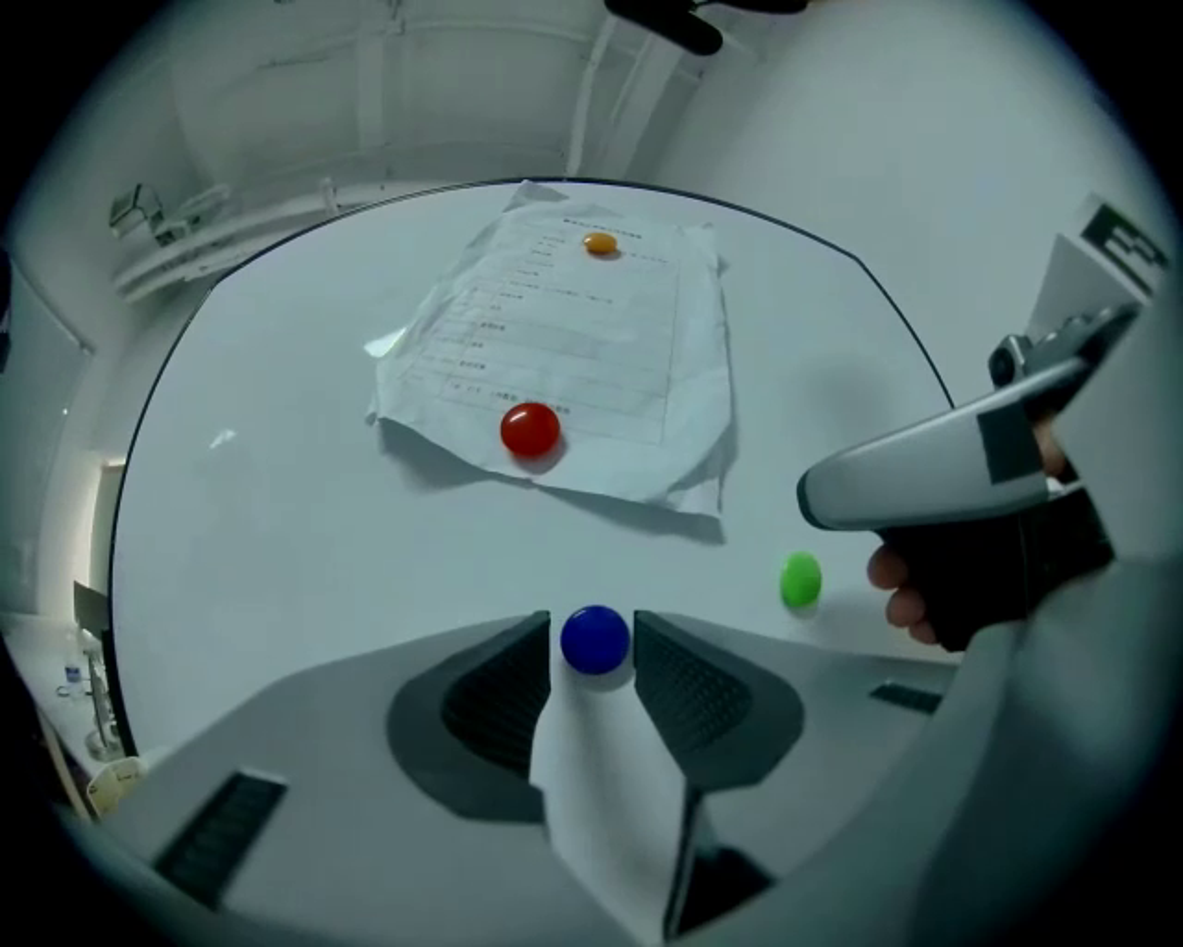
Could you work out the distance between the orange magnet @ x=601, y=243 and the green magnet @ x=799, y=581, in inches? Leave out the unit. 10.9
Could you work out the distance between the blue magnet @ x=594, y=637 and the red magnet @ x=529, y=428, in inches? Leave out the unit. 3.9
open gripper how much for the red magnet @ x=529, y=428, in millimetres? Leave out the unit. 28
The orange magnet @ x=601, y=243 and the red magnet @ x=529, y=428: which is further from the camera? orange magnet
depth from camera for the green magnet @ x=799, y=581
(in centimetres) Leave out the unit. 12.2
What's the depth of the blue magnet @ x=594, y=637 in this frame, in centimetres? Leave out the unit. 10.8
